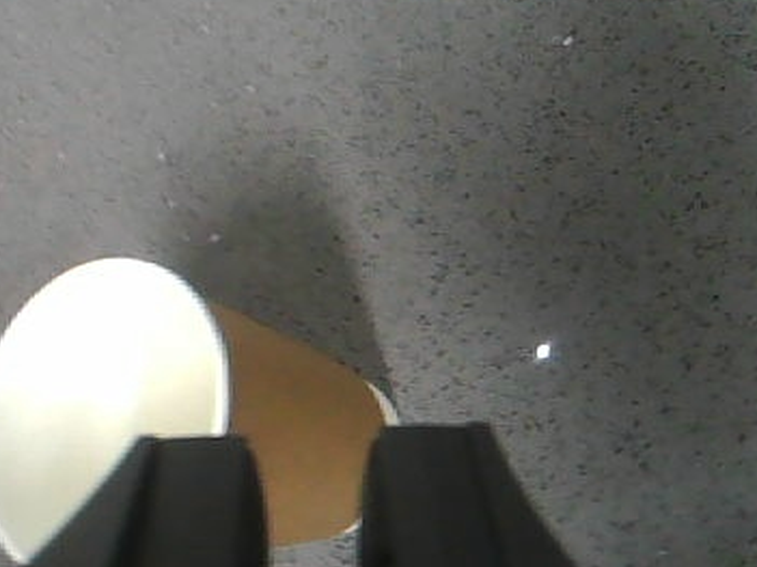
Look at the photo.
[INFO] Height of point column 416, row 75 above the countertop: 0.000 m
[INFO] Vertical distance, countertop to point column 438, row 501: 0.253 m
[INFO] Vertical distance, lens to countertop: 0.348 m
